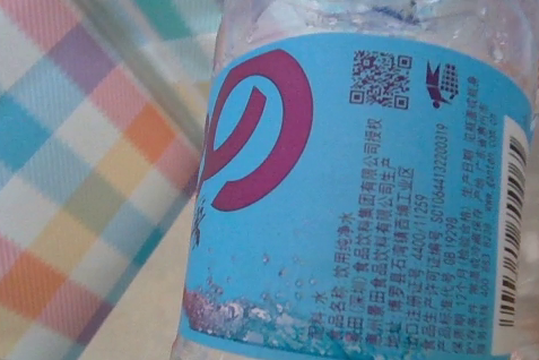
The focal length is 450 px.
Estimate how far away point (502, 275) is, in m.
0.070
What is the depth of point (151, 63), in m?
0.817
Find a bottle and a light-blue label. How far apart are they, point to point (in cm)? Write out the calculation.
Bottle: at (341, 351), depth ~ 6.1 cm
Light-blue label: at (356, 230), depth ~ 6.4 cm
Offset across the image ~ 1.7 cm
Depth offset = 6.4 - 6.1 = 0.3 cm
Total distance = sqrt(offset across the image**2 + depth offset**2) = sqrt(1.7**2 + 0.3**2) = 1.7 cm
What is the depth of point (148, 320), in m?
0.732
